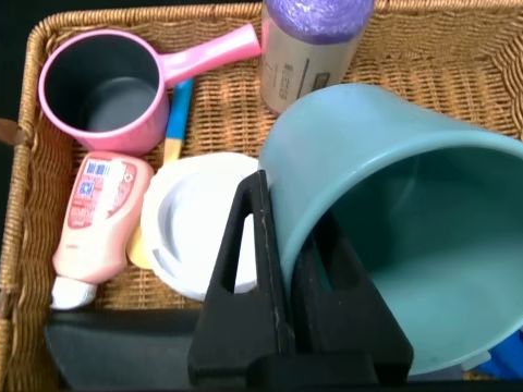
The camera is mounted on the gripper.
[INFO] the teal mug located at (449, 250) distance from the pink ladle located at (105, 88): 275 mm
[INFO] the pink bottle width, estimated: 46 mm
[INFO] the pink bottle long side: 109 mm
[INFO] more remote of the pink bottle and the teal mug: the pink bottle
[INFO] camera depth of the white lid: 245 mm
[INFO] point-to-point distance the white lid located at (193, 222)–the pink bottle located at (99, 218): 65 mm
